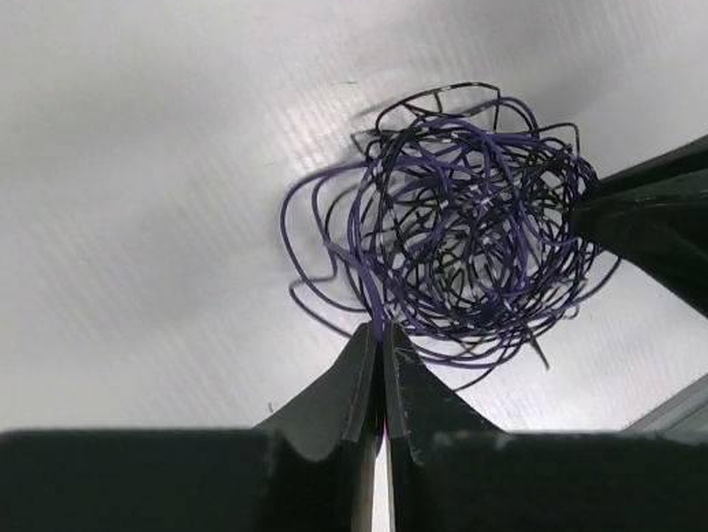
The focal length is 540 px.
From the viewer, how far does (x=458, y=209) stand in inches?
8.74

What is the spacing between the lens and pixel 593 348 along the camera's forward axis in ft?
0.872

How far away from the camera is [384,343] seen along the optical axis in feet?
0.418

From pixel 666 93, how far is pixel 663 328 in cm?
12.0

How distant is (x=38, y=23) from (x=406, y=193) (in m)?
0.149

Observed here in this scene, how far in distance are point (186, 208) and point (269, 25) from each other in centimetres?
7.9

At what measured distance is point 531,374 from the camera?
26.1 centimetres

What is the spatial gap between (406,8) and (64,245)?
0.541ft

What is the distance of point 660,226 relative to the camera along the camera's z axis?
17.0cm

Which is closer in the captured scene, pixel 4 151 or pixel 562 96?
pixel 4 151

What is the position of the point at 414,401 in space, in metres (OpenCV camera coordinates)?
(0.010, 0.023, 0.088)

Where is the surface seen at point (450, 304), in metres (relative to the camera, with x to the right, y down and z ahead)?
(0.039, 0.016, 0.222)

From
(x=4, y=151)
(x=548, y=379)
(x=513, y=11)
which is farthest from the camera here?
(x=548, y=379)

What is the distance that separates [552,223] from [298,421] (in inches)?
7.35

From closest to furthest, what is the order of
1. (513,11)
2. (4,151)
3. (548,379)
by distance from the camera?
(4,151), (513,11), (548,379)

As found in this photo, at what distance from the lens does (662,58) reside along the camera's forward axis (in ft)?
0.796

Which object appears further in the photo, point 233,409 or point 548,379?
point 548,379

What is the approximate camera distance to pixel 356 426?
79mm

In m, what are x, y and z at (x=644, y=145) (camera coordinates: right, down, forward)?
(0.140, -0.058, 0.249)

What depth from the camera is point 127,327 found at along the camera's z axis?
0.218m

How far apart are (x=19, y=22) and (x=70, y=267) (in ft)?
0.292

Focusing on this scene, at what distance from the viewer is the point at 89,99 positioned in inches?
7.87
